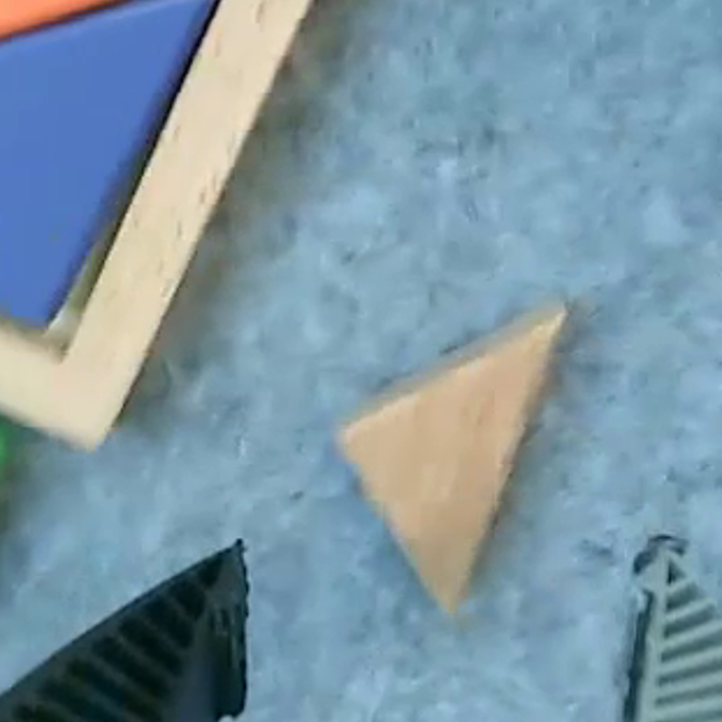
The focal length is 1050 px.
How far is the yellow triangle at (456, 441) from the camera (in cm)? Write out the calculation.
True size ≈ 2.1 cm
Edges: (368, 408), (512, 462)
Size in the image = √((512 − 368)² + (462 − 408)²) = 154 px
Distance from the camera = focal length × true size ÷ size in the image = 1050 × 2.1 ÷ 154 = 14.3 cm
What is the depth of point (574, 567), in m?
0.157
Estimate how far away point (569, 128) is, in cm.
13.3
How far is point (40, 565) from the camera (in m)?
0.160
